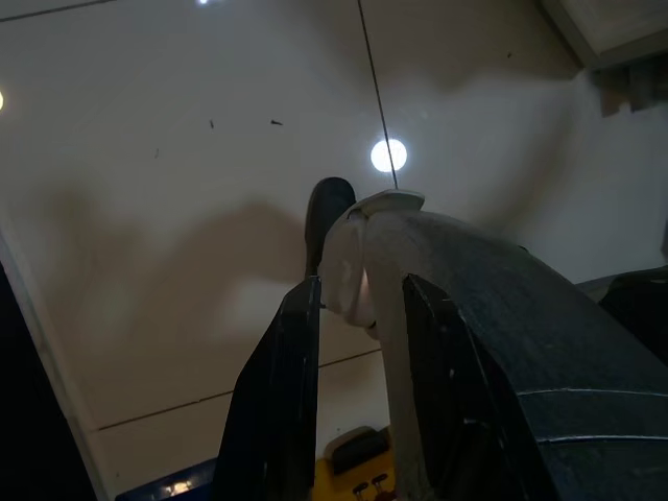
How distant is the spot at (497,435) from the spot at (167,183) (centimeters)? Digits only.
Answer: 57.4
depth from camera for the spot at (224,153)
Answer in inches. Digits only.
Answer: 22.6
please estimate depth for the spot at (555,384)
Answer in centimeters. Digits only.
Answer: 10.7
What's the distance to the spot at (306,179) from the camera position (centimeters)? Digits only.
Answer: 59.8
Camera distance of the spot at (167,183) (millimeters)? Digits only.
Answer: 569
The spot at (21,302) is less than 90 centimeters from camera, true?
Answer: Yes
